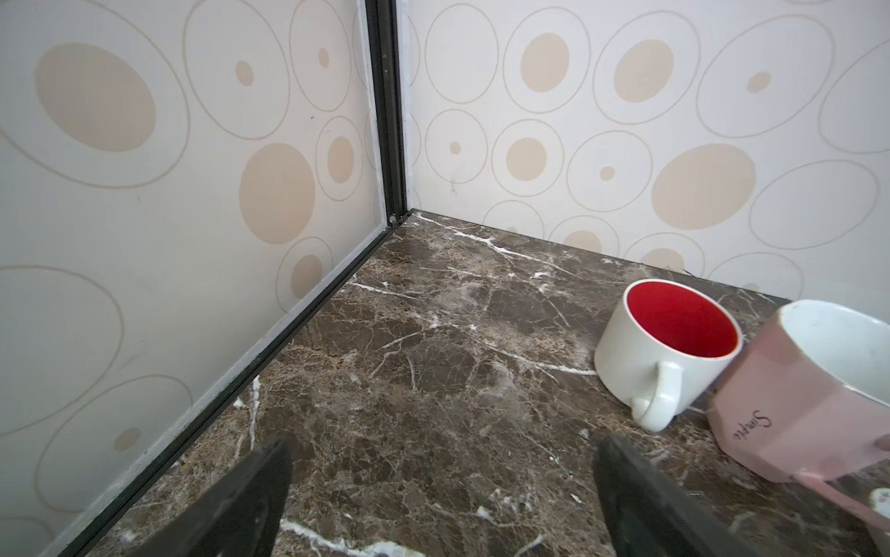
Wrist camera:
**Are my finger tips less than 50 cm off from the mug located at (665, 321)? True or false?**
true

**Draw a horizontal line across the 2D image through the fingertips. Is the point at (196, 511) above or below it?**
below

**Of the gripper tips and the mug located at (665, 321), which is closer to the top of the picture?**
the mug located at (665, 321)

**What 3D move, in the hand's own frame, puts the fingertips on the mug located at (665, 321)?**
21.0 cm to the right, 7.8 cm down, 18.0 cm forward

